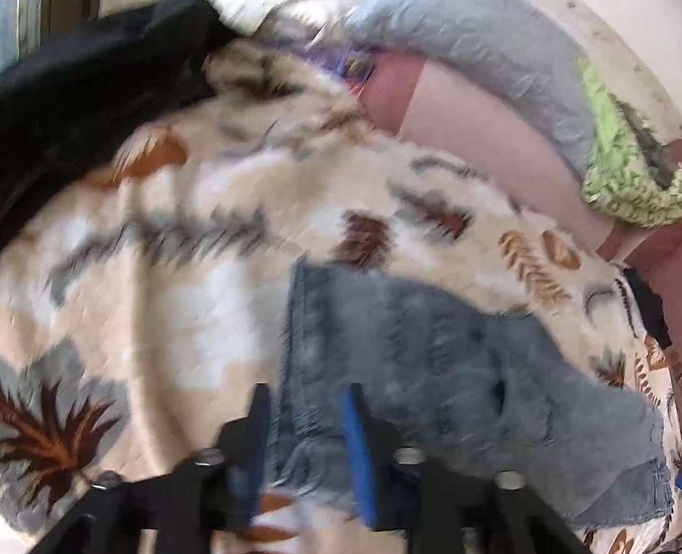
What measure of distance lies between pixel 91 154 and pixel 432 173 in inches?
18.67

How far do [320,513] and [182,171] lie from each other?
1.004ft

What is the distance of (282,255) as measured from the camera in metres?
0.276

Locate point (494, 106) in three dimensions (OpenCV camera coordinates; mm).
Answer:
(320, -352, 577)

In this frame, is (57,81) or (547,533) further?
(57,81)

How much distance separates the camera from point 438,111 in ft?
1.938

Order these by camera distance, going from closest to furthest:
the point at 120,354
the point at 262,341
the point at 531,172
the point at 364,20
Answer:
the point at 120,354
the point at 262,341
the point at 364,20
the point at 531,172

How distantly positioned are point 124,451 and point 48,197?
9.33 inches

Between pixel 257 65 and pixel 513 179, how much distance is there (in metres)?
0.562

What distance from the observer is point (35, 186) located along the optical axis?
0.655 feet

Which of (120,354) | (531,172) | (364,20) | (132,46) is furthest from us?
(531,172)

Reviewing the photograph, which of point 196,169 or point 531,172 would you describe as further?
point 531,172

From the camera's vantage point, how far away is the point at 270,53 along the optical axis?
528 millimetres

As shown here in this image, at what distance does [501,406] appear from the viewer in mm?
212

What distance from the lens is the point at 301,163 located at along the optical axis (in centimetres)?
33.8

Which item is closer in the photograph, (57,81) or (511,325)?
(57,81)

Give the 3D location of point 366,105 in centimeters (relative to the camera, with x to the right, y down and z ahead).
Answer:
(5.8, -34.1, 61.2)

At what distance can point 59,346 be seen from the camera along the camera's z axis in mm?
153

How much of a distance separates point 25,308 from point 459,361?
311 mm

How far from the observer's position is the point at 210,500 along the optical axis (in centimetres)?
5.8

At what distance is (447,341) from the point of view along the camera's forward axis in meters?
0.233

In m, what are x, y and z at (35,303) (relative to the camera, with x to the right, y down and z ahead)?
(-0.207, 0.013, 0.160)

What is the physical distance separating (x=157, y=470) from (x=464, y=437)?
0.181 metres
